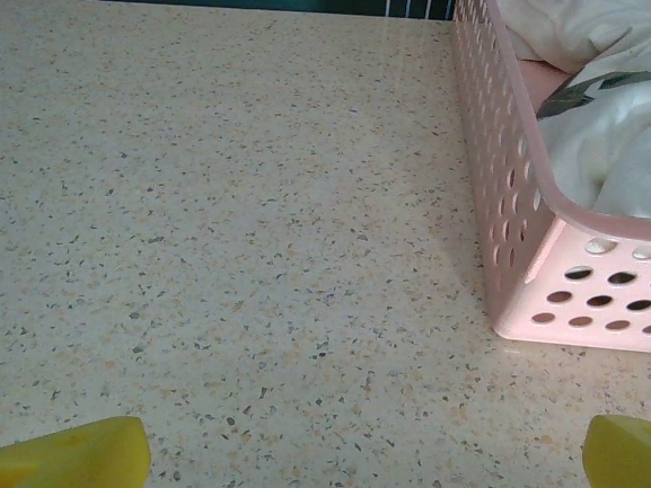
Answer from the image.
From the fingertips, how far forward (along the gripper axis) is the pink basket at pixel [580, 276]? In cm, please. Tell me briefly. About 6.8 centimetres along the axis.
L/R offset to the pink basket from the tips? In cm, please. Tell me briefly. Best guess: 7.5 centimetres to the right.
